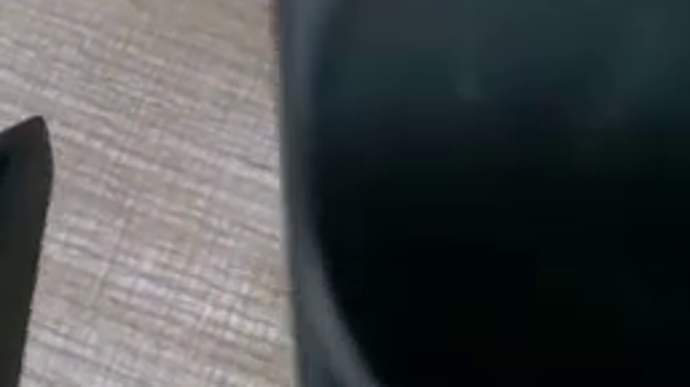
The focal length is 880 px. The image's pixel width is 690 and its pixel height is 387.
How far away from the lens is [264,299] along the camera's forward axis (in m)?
0.178

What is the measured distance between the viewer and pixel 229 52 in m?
0.194

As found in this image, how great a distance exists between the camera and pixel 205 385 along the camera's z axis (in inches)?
6.74

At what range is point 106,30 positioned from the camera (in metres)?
0.192

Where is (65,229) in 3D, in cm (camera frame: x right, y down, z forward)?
(-5.8, 0.8, 17.7)

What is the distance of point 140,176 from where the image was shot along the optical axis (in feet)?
0.599

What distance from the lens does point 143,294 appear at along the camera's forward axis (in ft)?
0.574

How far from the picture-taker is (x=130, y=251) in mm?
177

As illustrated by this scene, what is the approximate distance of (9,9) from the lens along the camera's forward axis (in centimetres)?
19.0

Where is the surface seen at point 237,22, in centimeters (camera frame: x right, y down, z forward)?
(-2.4, -3.9, 19.6)

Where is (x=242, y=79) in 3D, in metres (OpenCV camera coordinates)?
(-0.023, -0.025, 0.192)

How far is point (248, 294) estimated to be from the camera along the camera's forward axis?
0.178 metres
